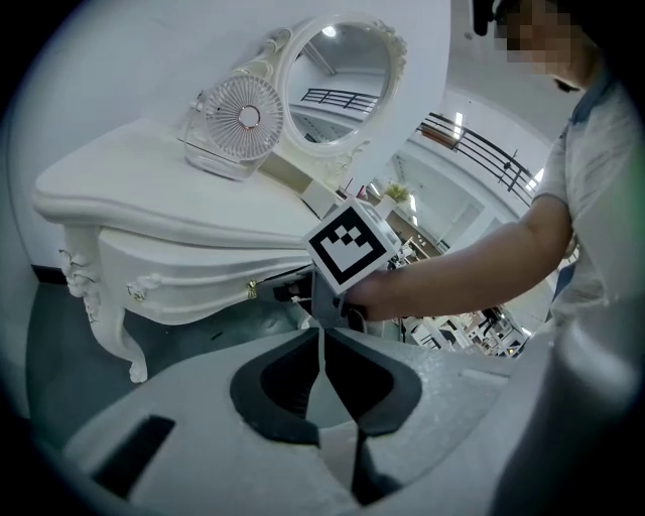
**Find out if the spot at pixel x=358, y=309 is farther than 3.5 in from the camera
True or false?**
True.

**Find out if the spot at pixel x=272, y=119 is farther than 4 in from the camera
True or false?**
True.

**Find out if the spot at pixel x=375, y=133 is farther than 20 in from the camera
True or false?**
True.

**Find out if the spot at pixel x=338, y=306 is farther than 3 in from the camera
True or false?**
True.

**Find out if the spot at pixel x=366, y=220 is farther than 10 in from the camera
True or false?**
False.

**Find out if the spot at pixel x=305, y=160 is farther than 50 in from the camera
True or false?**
False.

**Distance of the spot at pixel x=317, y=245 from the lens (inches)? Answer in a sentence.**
From where the picture was taken, the spot at pixel x=317, y=245 is about 5.5 in away.

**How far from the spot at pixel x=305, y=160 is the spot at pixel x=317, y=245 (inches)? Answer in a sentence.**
Measured point to point, the spot at pixel x=317, y=245 and the spot at pixel x=305, y=160 are 23.0 in apart.

